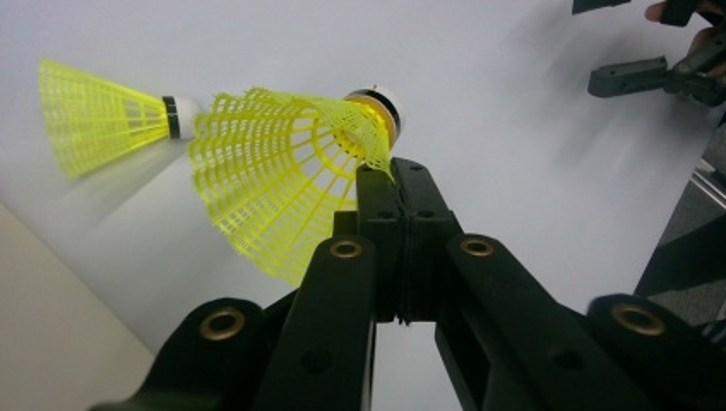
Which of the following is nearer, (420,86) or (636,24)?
(420,86)

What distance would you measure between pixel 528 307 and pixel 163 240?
8.81 inches

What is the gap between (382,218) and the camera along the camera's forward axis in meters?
0.088

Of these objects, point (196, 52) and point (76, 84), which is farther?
point (196, 52)

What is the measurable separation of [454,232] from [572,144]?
0.862ft

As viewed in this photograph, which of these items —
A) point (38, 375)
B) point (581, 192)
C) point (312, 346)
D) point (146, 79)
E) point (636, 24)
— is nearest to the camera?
point (312, 346)

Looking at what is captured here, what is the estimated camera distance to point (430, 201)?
94 millimetres

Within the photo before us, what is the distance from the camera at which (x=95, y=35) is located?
0.859 feet

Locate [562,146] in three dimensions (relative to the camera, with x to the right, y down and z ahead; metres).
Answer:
(0.159, -0.047, 0.295)

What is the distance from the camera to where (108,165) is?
9.27 inches

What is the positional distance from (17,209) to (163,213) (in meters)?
0.081

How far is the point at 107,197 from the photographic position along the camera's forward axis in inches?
9.03

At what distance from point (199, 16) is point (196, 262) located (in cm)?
18.8

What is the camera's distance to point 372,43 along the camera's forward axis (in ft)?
0.976

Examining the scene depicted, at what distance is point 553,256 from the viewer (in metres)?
0.264

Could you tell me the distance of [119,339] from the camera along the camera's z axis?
203 millimetres

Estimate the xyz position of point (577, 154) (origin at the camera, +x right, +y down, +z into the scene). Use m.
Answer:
(0.171, -0.041, 0.295)

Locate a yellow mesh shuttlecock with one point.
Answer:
[283, 180]
